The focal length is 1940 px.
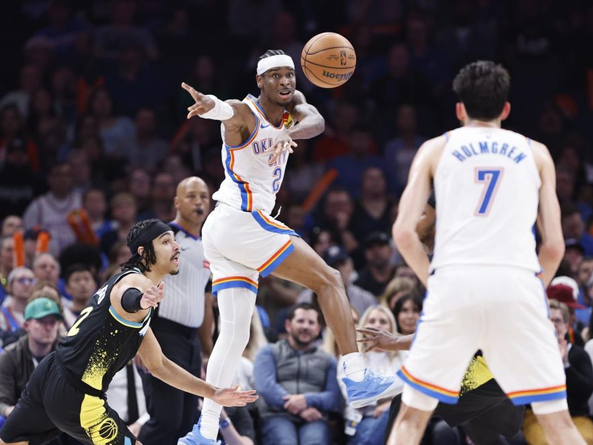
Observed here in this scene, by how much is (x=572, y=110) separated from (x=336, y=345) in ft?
37.7

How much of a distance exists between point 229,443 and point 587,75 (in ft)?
50.5

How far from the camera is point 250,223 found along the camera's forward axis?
42.9ft

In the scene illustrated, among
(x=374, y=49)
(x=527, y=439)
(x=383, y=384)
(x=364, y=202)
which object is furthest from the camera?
(x=374, y=49)

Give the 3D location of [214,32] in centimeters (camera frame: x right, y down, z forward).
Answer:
(-132, -305, 3105)

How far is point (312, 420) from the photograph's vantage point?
58.4 ft

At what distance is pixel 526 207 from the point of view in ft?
33.1

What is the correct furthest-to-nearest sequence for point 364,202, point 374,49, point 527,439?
1. point 374,49
2. point 364,202
3. point 527,439

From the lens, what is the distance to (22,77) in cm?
2788

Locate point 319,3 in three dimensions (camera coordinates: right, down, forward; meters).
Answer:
(0.37, -3.56, 31.40)

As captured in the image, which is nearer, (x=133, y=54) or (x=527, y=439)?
(x=527, y=439)

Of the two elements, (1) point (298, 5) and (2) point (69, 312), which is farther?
(1) point (298, 5)

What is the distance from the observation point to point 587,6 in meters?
32.1

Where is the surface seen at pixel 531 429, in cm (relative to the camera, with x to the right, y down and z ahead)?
(202, 178, 1663)

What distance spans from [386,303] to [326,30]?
1057 cm

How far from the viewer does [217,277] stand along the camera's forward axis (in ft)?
43.5

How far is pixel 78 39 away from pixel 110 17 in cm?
169

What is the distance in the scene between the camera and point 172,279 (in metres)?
16.1

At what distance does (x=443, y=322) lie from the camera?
9856 mm

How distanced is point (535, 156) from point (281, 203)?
46.5 ft

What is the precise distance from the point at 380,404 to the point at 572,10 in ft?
50.3

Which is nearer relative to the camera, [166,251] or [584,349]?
[166,251]

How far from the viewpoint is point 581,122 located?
97.7 feet
